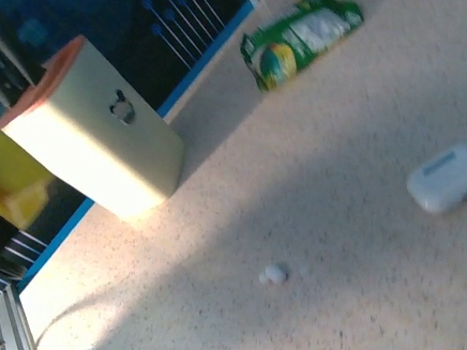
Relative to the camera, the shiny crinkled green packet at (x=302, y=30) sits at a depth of 55.0 centimeters.
